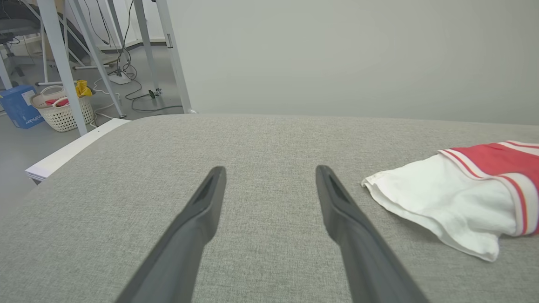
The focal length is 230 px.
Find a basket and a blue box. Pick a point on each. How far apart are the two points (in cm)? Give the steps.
Basket: pixel (57, 116), depth ≈ 109.7 cm
Blue box: pixel (14, 97), depth ≈ 110.7 cm
Offset in the image plane ≈ 28.3 cm
Depth offset = 110.7 - 109.7 = 1.0 cm
Straight-line distance = √(offset in the image plane² + depth offset²) = √(28.3² + 1.0²) = 28.3 cm
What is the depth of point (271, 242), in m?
0.190
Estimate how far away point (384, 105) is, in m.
0.568
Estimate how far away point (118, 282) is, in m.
0.172
